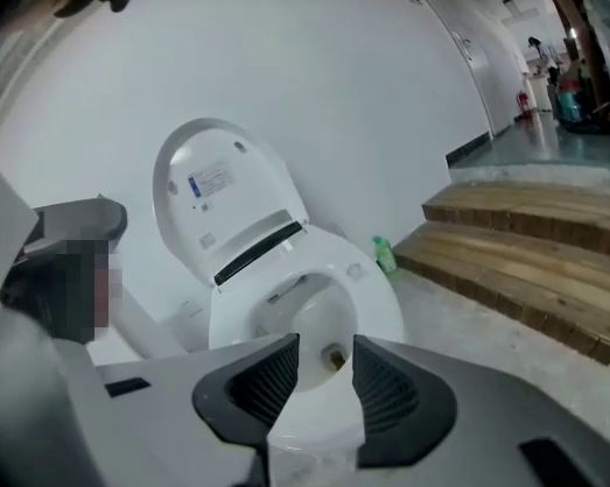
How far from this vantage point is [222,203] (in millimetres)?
539

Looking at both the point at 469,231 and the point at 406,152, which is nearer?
the point at 469,231

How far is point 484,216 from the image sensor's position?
1.735 feet

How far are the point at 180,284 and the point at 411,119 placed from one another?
1361 mm

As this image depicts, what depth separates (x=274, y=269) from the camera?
1.509 ft

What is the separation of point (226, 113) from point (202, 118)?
0.367 feet

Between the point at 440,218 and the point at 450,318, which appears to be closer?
the point at 450,318

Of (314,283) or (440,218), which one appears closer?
(314,283)

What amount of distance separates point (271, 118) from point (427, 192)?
89.1 cm

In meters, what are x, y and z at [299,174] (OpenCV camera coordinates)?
(-0.027, -0.276, 0.679)

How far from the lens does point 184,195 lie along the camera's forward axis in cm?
51.4

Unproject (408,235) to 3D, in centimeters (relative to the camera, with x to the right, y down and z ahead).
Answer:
(55.8, -4.4, 85.1)

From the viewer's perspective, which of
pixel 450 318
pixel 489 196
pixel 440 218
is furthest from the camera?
pixel 440 218

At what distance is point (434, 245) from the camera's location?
67.4 centimetres

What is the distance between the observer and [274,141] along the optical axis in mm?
631

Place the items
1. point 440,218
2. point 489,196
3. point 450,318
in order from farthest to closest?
point 440,218 > point 489,196 > point 450,318

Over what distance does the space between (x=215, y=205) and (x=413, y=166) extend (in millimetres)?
944

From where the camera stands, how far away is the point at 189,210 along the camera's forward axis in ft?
1.690

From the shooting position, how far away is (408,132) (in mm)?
749

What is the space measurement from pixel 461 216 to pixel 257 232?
90.0 cm

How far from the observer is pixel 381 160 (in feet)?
2.453

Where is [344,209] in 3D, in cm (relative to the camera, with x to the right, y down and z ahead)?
(17.3, -15.3, 75.4)

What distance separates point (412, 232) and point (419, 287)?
351 mm
